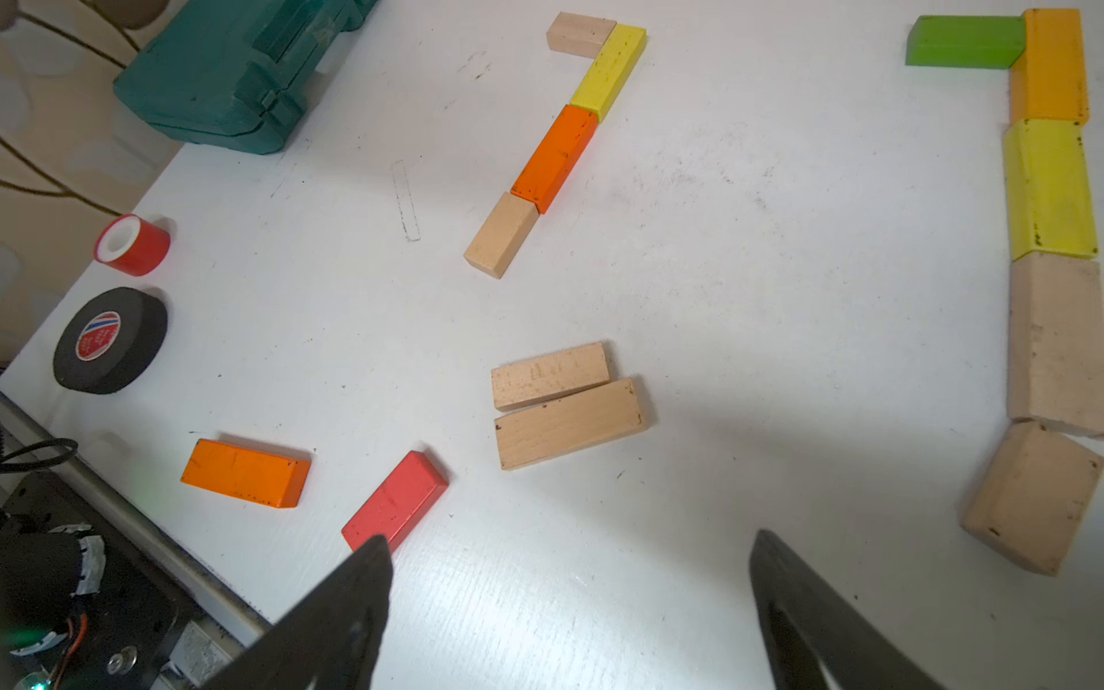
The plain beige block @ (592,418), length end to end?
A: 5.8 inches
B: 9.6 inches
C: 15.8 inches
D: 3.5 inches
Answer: D
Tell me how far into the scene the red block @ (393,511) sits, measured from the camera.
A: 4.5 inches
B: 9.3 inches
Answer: B
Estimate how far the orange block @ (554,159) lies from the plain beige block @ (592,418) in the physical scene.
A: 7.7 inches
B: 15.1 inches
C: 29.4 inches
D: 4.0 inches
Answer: A
